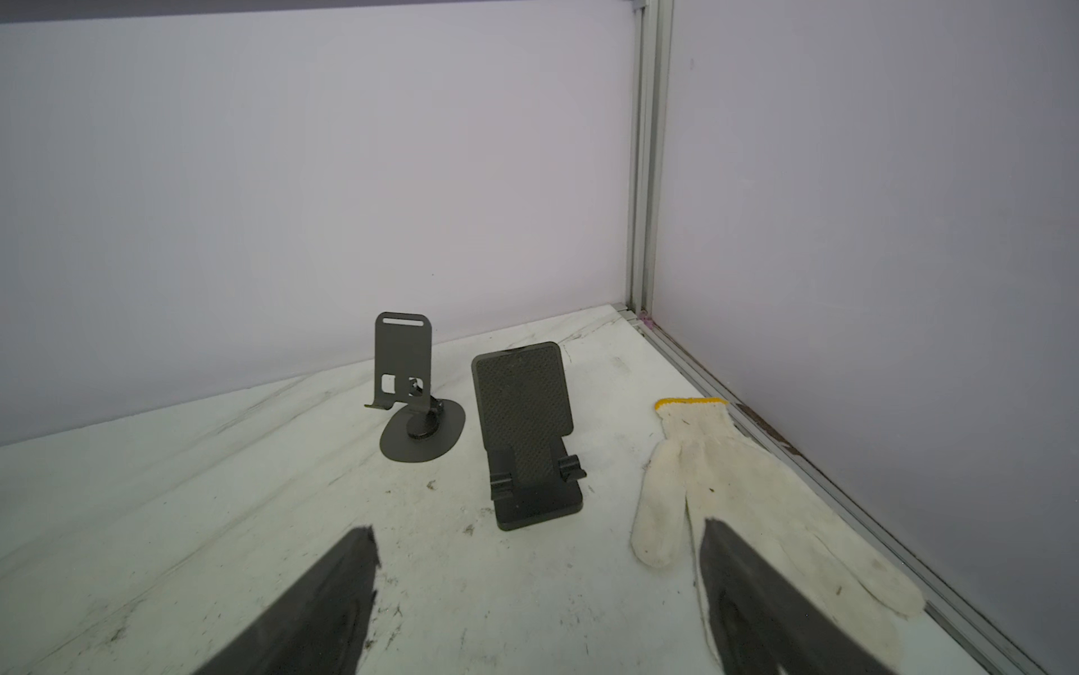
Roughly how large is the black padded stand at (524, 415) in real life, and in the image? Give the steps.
True size ≈ 12.6 cm
Endpoints: (512, 349), (545, 520)
Size in the image = √((545 − 512)² + (520 − 349)²) = 174 px
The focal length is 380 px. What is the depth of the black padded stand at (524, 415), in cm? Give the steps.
Distance = focal length × true size ÷ size in the image = 380 × 12.6 ÷ 174 = 27.5 cm
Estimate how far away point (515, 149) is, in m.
0.475
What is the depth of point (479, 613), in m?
0.246
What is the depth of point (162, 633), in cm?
25.1
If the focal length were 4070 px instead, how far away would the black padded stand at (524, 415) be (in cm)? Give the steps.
Distance = focal length × true size ÷ size in the image = 4070 × 12.6 ÷ 174 = 294.7 cm
